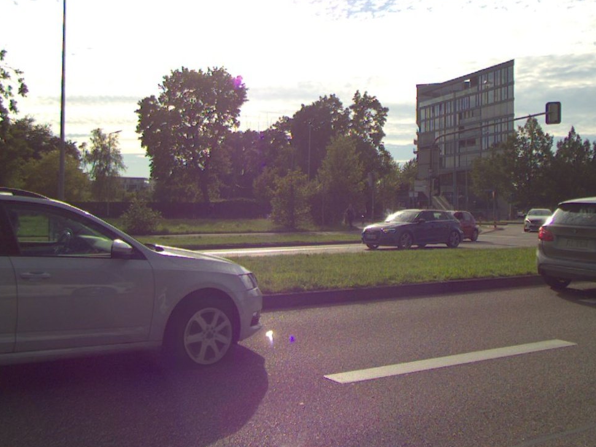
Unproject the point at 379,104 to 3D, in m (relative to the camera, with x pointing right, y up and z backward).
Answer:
(10.37, 14.56, -76.86)

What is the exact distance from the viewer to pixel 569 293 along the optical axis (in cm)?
960

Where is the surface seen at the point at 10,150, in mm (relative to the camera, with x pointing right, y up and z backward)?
(-37770, 9229, -76998)

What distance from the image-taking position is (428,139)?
33.5m

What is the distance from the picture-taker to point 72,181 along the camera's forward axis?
77.8m

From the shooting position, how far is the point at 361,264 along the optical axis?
10565mm

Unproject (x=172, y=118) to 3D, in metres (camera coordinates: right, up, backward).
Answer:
(-16.24, 13.06, -77.10)

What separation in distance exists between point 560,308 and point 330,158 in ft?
121

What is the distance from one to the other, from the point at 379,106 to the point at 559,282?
67601 millimetres

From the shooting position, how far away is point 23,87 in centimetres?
2180

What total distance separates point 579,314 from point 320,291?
3.34 meters

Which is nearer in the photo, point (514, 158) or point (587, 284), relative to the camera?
point (587, 284)

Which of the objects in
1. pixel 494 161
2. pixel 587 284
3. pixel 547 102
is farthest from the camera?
pixel 494 161

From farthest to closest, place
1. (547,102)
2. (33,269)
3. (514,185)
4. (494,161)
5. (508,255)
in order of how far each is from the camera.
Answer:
(514,185)
(494,161)
(547,102)
(508,255)
(33,269)

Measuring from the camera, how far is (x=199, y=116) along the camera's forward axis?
7631 cm

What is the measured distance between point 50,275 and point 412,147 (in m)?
31.9

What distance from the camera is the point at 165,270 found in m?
5.02

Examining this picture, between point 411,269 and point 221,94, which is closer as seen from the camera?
point 411,269

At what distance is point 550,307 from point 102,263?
6144mm

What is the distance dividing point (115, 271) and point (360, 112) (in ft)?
235

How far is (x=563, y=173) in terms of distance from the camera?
78100 millimetres

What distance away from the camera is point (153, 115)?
7832cm
